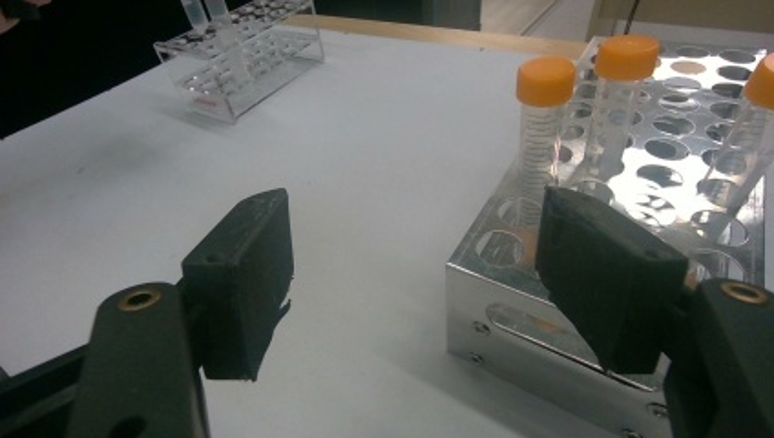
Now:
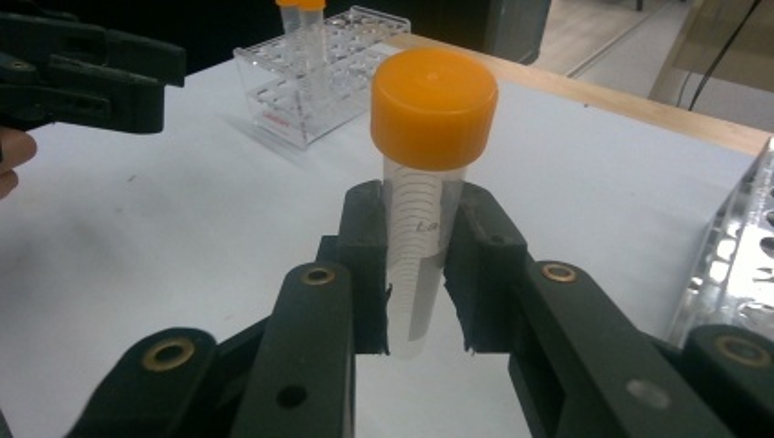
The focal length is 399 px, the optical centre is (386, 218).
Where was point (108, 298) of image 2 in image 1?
[69, 261]
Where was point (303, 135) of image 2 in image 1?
[230, 111]
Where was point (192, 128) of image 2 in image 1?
[132, 123]
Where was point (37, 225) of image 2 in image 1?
out of view
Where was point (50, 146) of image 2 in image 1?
[0, 157]
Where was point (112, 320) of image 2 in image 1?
[74, 276]
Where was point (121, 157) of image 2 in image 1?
[69, 156]
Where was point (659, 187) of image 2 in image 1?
hidden
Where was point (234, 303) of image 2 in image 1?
[178, 247]
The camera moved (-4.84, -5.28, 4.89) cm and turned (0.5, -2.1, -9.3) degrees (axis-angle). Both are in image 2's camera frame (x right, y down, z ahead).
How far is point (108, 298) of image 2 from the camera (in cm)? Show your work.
Match in image 1: (69, 261)
Lens distortion: small
Without the rotation = (69, 261) rotated by (-0.5, 2.1, 9.3) degrees = (89, 214)
Parallax in y = 214 − 298 = -84 px
Pixels from centre = 214 − 218 = -4 px
Depth = (focal length × move down − pixels from centre × move ahead) ÷ parallax = (399 × (-5.28) − (-4) × 4.89) ÷ (-84) = (-2106.72 − (-19.56)) ÷ (-84) = -2087.16 ÷ (-84) = 24.8 cm
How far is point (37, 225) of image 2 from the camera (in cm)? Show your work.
Match in image 1: out of view, so can't triangulate
Depth by eye ≈ 29.2 cm
